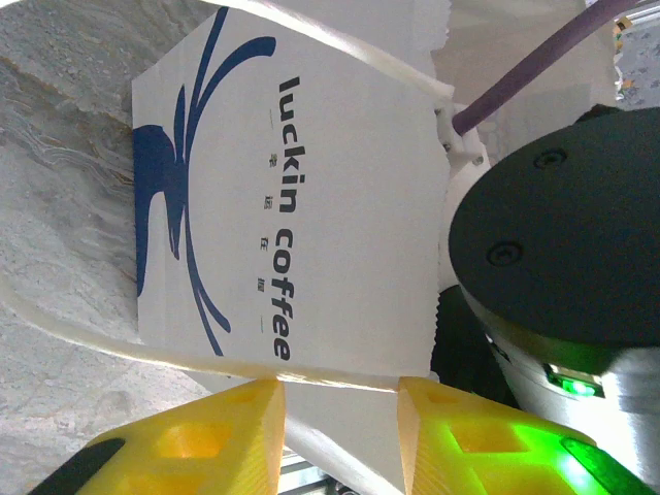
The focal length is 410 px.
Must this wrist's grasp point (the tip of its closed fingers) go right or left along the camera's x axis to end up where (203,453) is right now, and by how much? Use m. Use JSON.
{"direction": "left", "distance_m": 0.025}

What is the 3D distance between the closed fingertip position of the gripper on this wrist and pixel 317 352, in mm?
50

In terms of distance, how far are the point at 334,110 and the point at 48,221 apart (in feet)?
0.87

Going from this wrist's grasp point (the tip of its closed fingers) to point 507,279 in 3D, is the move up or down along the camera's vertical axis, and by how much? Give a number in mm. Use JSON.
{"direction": "up", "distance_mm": 29}

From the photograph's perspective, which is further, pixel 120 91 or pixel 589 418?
pixel 120 91

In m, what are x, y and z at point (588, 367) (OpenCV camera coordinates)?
(0.038, 0.018, 0.060)

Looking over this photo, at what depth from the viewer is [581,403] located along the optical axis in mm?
69

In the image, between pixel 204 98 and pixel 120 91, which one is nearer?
pixel 204 98

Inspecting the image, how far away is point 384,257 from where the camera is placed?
119mm

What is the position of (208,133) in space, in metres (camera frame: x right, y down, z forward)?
(-0.066, -0.060, 0.211)

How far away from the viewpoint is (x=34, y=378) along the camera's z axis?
29.2cm

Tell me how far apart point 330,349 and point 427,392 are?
6.1cm

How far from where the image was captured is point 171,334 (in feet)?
0.89

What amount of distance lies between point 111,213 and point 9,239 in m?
0.07

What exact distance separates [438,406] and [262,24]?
161 mm

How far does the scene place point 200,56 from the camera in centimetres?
21.5

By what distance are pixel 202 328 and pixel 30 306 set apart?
157mm

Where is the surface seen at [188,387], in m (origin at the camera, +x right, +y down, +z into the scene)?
(-0.135, 0.128, 0.370)

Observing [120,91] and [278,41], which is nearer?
[278,41]

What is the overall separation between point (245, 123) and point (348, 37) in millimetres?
76

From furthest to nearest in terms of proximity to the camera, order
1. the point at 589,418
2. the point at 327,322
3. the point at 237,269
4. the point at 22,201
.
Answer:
the point at 22,201
the point at 237,269
the point at 327,322
the point at 589,418

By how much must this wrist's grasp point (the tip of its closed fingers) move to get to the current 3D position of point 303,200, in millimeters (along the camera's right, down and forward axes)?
(-12, -52, 51)

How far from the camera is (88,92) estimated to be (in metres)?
0.30

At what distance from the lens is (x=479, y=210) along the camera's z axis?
0.277 ft

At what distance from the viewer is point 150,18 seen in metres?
0.33

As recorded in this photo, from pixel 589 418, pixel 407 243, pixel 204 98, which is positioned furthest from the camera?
pixel 204 98

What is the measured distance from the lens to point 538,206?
77 mm
